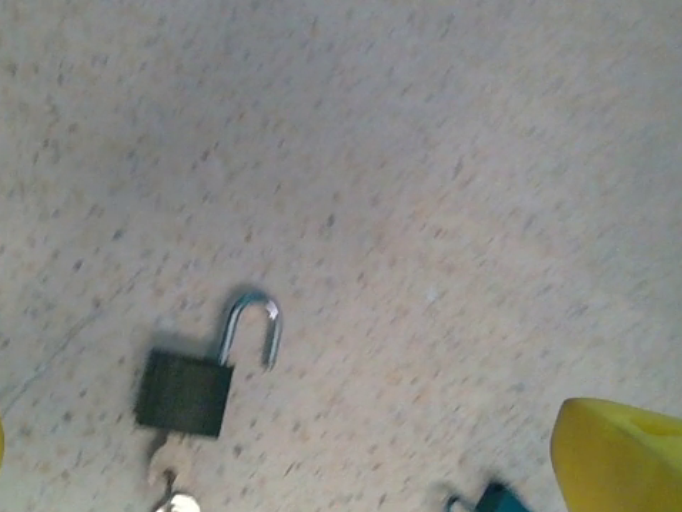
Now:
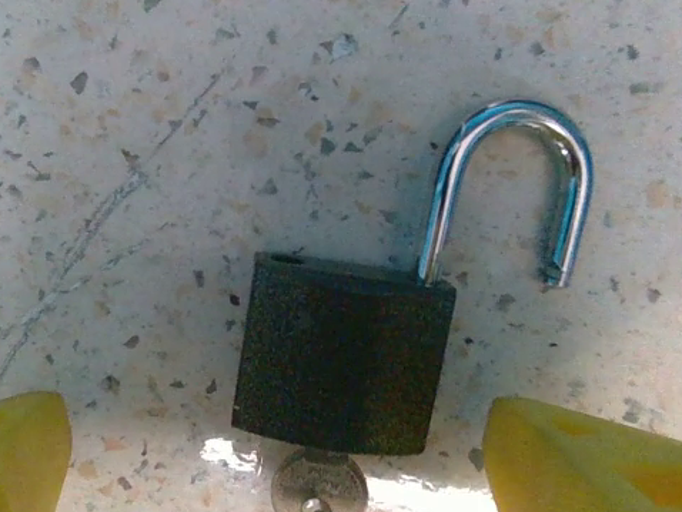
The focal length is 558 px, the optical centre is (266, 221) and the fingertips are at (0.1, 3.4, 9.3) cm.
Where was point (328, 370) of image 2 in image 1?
[183, 395]
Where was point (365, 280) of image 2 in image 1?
[201, 358]
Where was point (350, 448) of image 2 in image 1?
[191, 433]
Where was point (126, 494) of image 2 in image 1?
[65, 481]
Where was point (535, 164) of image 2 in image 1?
[261, 321]
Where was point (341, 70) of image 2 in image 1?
[192, 275]
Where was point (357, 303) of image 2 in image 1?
[198, 367]
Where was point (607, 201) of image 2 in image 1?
[286, 334]
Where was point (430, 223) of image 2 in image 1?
[224, 339]
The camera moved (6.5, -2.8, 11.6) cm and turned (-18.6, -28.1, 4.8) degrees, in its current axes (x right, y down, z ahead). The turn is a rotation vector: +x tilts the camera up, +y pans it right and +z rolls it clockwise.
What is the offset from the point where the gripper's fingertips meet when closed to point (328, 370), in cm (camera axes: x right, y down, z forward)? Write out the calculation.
Same point in image 1: (183, 395)
Lens distortion: small
With the camera's turn undone = (183, 395) rotated by (18.6, 28.1, -4.8) degrees = (472, 204)
Disparity in y = 204 - 370 = -166 px
Pixels from centre = 204 - 221 = -17 px
Depth = (focal length * move down - pixels from centre * move ahead) / disparity = (558 * (-2.8) - (-17) * 11.6) / (-166) = (-1562.4 - (-197.2)) / (-166) = -1365.2 / (-166) = 8.2 cm
Right of the camera = (x - centre x) * depth / focal length = (328 - 266) * 8.2 / 558 = 0.9 cm
Down from the camera = (y - centre y) * depth / focal length = (370 - 221) * 8.2 / 558 = 2.2 cm
From the fingertips = (right, down, depth) - fingertips = (0.9, 2.2, 8.2) - (0.1, 3.4, 9.3) = (0.8, -1.2, -1.1) cm
Between the fingers? maybe
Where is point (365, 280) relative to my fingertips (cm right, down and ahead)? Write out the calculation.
Same point in image 1: (201, 358)
Lens distortion: small
With the camera's turn undone = (201, 358) rotated by (18.6, 28.1, -4.8) degrees = (490, 167)
Disparity in x = 490 - 365 = 125 px
Pixels from centre = 490 - 266 = 224 px
Depth = (focal length * move right - pixels from centre * move ahead) / disparity = (558 * 6.5 - 224 * 11.6) / 125 = (3627 - 2598.4) / 125 = 1028.6 / 125 = 8.2 cm
Right of the camera = (x - centre x) * depth / focal length = (365 - 266) * 8.2 / 558 = 1.5 cm
Down from the camera = (y - centre y) * depth / focal length = (280 - 221) * 8.2 / 558 = 0.9 cm
From the fingertips = (right, down, depth) - fingertips = (1.5, 0.9, 8.2) - (0.1, 3.4, 9.3) = (1.4, -2.5, -1.1) cm
Between the fingers? no
